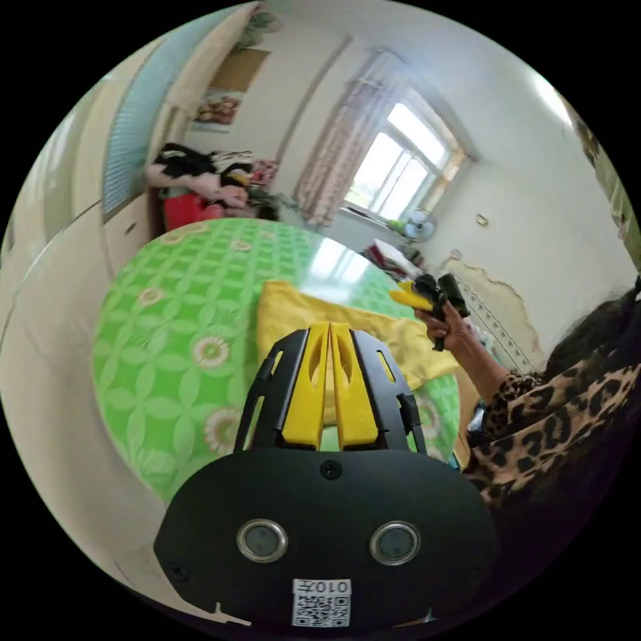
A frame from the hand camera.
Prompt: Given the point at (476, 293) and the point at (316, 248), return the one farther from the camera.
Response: point at (476, 293)

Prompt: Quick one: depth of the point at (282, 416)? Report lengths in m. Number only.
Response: 0.067

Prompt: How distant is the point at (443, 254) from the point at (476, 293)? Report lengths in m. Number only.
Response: 0.874

